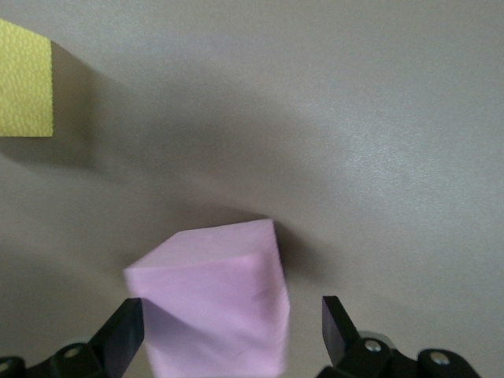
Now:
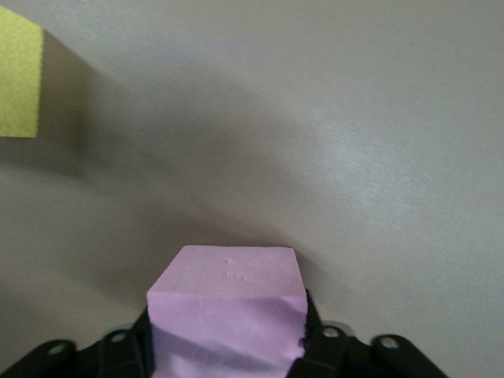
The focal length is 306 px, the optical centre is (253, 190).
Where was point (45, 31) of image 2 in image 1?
[52, 42]
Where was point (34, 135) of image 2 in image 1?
[50, 135]
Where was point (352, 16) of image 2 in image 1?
out of view
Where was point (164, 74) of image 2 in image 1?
[158, 70]
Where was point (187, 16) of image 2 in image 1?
[173, 16]
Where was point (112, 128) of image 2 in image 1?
[116, 123]
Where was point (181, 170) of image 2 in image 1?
[179, 156]
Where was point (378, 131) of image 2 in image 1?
[356, 105]
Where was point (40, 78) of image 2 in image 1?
[52, 84]
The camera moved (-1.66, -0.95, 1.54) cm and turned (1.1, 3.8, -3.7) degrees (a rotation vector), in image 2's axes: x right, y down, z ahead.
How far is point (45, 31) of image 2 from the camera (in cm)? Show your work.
In image 1: (52, 42)
Lens distortion: small
Without the rotation = (52, 42) rotated by (-1.1, -3.8, 3.7) degrees = (34, 29)
Shift in x = 34 - 45 = -11 px
Pixels from centre = 34 - 253 = -219 px
Depth = (focal length · move right - pixels from centre · move ahead) / shift = (306 · (-1.66) - (-219) · 1.54) / (-11) = (-507.96 - (-337.26)) / (-11) = -170.7 / (-11) = 15.5 cm
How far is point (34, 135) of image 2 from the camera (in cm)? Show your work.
In image 1: (50, 135)
Lens distortion: small
Without the rotation = (50, 135) rotated by (-1.1, -3.8, 3.7) degrees = (24, 124)
Shift in y = 124 - 135 = -11 px
Pixels from centre = 124 - 190 = -66 px
Depth = (focal length · move down - pixels from centre · move ahead) / shift = (306 · (-0.95) - (-66) · 1.54) / (-11) = (-290.7 - (-101.64)) / (-11) = -189.06 / (-11) = 17.2 cm
